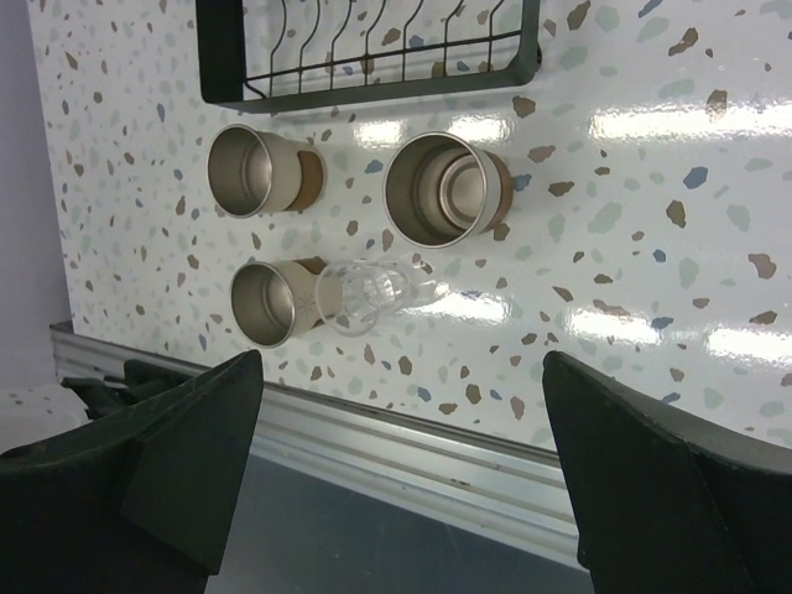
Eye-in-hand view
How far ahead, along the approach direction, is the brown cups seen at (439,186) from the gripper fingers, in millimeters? 256
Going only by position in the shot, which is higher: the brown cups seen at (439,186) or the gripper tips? the brown cups seen at (439,186)
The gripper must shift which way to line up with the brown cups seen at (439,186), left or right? right
